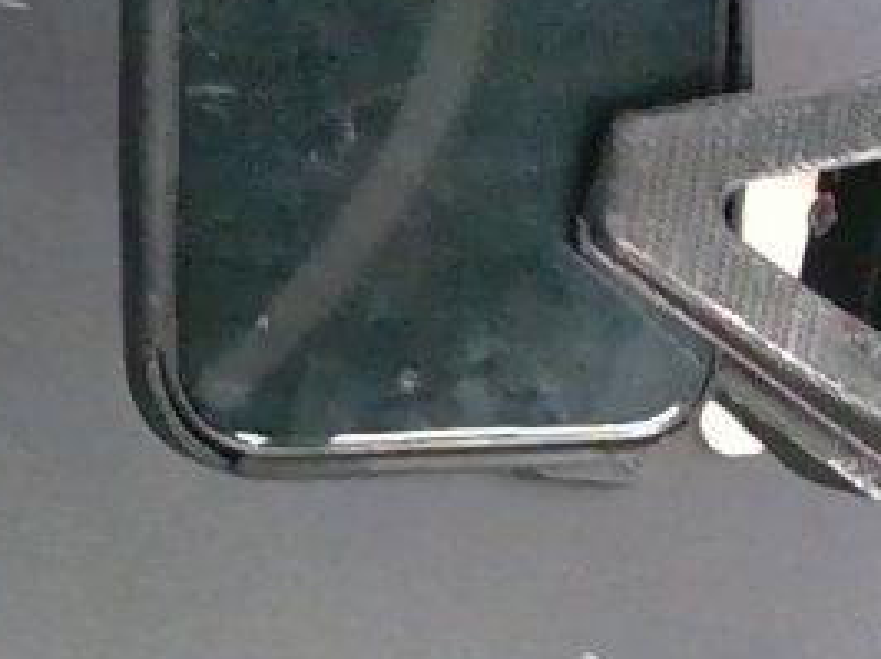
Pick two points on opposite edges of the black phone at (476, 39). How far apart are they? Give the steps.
Actual size ≈ 7.3 cm
Endpoints: (124, 39), (730, 39)
Apparent size = 730 − 124 = 606 px
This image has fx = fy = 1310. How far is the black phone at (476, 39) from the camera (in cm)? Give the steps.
Depth = focal length × actual size ÷ apparent size = 1310 × 7.3 ÷ 606 = 15.8 cm
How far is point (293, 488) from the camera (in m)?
0.304
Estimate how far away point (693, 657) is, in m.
0.424
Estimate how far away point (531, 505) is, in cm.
36.8
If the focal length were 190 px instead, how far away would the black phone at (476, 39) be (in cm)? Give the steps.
Depth = focal length × actual size ÷ apparent size = 190 × 7.3 ÷ 606 = 2.3 cm
